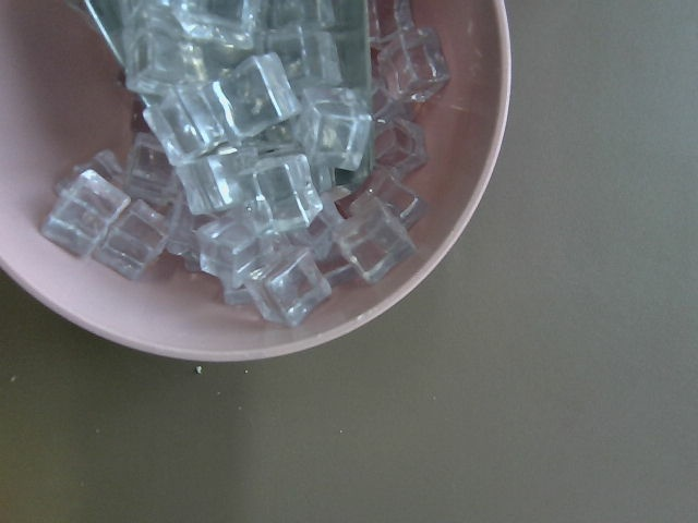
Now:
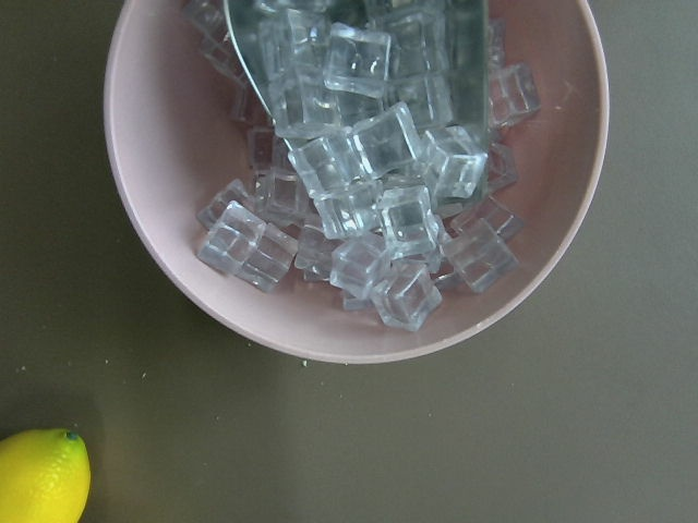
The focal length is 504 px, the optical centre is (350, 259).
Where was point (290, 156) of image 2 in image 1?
[146, 114]
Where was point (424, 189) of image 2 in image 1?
[303, 157]
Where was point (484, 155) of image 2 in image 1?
[368, 117]
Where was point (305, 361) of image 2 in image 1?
[200, 367]
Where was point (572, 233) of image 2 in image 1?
[469, 211]
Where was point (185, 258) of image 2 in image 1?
[20, 233]
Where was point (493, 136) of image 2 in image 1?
[398, 110]
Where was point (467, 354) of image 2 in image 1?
[383, 362]
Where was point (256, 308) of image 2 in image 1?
[109, 296]
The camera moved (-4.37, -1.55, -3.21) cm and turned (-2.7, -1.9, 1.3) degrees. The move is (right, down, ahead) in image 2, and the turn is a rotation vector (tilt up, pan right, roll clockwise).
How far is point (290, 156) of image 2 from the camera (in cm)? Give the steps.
Match in image 1: (146, 114)
Lens distortion: small
With the camera's turn undone = (146, 114) rotated by (2.7, 1.9, -1.3) degrees = (159, 94)
Disparity in x = 159 - 290 = -131 px
Pixels from centre = 159 - 350 = -191 px
Depth = (focal length * move right - pixels from centre * move ahead) / disparity = (504 * (-4.37) - (-191) * (-3.21)) / (-131) = (-2202.48 - 613.11) / (-131) = -2815.59 / (-131) = 21.5 cm
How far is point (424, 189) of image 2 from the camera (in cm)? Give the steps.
Match in image 1: (303, 157)
Lens distortion: small
With the camera's turn undone = (303, 157) rotated by (2.7, 1.9, -1.3) degrees = (317, 133)
Disparity in x = 317 - 424 = -107 px
Pixels from centre = 317 - 350 = -33 px
Depth = (focal length * move right - pixels from centre * move ahead) / disparity = (504 * (-4.37) - (-33) * (-3.21)) / (-107) = (-2202.48 - 105.93) / (-107) = -2308.41 / (-107) = 21.6 cm
